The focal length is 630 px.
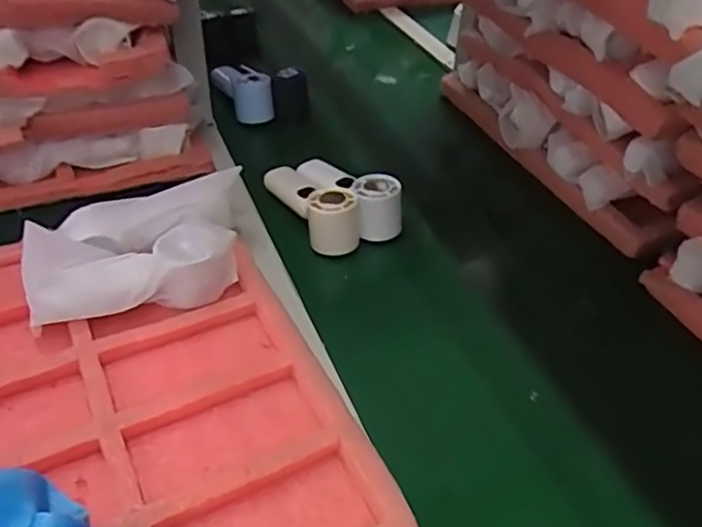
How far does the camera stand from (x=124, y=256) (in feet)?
1.847

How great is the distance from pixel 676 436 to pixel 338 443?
1.303 feet

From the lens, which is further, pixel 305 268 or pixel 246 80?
pixel 246 80

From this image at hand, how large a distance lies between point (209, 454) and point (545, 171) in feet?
1.798

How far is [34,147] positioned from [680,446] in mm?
765

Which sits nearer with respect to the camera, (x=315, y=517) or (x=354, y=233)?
(x=315, y=517)

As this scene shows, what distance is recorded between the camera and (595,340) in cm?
63.8

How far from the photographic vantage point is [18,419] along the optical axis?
1.612ft

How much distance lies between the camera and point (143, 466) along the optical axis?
47.3cm

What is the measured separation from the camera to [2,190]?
69.8 cm

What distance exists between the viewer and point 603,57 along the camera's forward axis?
68.6cm

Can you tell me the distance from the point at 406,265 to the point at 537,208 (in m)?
0.219

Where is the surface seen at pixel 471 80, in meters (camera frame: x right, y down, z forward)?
(0.186, -0.284, 0.973)

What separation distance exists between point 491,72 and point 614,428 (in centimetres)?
53.7

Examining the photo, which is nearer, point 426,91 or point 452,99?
point 452,99

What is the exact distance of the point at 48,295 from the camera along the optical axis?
0.528 metres

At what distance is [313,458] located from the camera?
0.461 metres

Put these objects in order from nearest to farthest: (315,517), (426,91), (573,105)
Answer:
(315,517) → (573,105) → (426,91)

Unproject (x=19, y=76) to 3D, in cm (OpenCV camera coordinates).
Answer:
(-34.6, -19.5, 66.0)

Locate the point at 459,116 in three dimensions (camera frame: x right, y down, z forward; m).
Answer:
(0.176, -0.239, 1.023)

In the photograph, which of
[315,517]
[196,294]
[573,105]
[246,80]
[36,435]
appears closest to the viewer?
[315,517]

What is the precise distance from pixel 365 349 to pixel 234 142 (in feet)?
1.305

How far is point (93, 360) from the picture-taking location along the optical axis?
517mm
